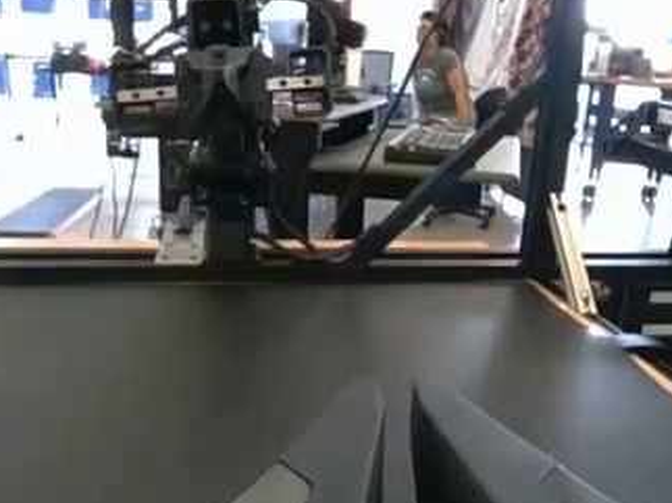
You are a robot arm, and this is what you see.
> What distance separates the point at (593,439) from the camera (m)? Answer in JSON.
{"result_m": 0.457}
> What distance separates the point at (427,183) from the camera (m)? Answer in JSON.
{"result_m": 0.761}
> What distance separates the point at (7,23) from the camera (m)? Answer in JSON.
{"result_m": 4.484}
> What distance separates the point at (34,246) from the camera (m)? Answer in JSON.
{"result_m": 0.778}
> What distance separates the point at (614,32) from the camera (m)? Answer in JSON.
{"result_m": 4.589}
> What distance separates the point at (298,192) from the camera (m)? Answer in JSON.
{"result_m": 1.169}
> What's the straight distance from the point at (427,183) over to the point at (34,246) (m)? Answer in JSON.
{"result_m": 0.457}
